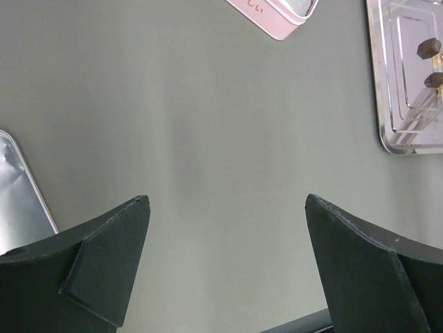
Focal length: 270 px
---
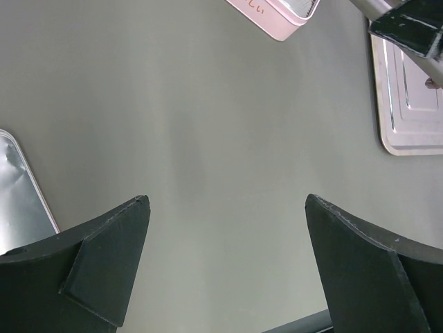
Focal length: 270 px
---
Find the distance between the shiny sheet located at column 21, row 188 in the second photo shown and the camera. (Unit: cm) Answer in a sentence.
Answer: It's roughly 26.6 cm from the lens.
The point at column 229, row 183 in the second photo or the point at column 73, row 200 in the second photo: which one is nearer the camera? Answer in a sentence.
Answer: The point at column 73, row 200 in the second photo is nearer the lens.
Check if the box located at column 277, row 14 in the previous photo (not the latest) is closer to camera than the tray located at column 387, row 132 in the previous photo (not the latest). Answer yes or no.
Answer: Yes.
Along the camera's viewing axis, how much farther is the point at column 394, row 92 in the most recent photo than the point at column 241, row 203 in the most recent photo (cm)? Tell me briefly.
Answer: Approximately 12.3 cm.
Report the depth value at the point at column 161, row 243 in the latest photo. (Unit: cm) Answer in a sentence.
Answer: I'd say 31.5 cm.
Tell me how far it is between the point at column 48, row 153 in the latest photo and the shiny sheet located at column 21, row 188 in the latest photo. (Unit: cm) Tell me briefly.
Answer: Somewhere around 4.2 cm.
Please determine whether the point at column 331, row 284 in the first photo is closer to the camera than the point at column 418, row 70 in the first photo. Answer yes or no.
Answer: Yes.
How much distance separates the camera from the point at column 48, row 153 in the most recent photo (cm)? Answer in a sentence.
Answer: Its depth is about 28.0 cm.
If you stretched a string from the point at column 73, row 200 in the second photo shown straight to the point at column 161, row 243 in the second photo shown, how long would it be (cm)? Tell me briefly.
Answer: Around 10.7 cm, point to point.
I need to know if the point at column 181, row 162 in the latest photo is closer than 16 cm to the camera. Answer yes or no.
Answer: No.
